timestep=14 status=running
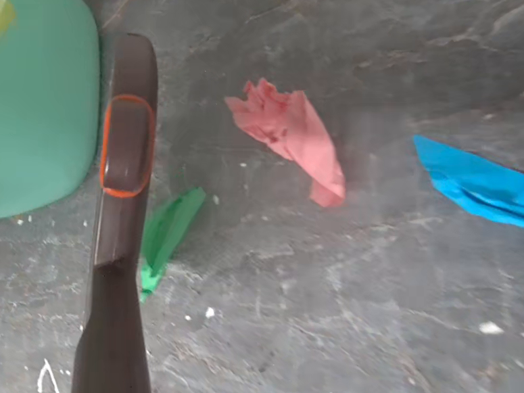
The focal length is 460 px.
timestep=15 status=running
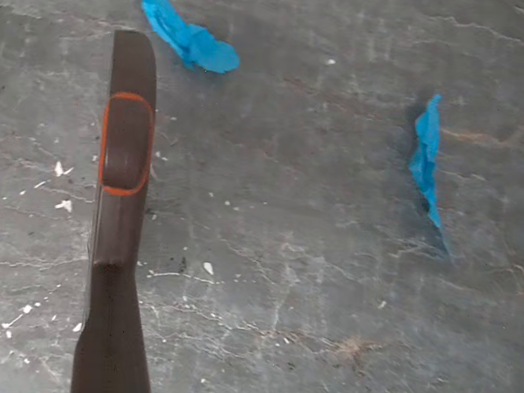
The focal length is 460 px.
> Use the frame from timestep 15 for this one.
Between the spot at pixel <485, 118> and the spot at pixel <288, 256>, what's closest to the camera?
the spot at pixel <288, 256>
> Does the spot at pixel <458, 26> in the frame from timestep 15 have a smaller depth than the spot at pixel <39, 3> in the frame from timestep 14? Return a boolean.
false
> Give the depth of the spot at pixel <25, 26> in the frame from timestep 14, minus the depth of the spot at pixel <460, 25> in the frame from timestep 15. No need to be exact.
-155 millimeters
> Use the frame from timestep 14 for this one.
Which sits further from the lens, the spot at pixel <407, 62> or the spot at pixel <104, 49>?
the spot at pixel <104, 49>
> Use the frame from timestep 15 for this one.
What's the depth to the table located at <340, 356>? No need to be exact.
about 358 millimeters
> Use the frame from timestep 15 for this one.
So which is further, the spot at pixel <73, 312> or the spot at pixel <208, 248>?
the spot at pixel <208, 248>
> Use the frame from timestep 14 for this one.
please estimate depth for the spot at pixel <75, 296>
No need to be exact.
about 333 millimeters
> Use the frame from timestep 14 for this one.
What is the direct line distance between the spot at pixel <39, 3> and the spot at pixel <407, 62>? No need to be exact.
about 238 millimeters
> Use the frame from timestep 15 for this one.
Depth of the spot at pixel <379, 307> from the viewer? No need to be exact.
about 376 millimeters
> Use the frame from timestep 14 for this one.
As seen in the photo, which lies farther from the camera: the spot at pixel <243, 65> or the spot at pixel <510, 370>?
the spot at pixel <243, 65>
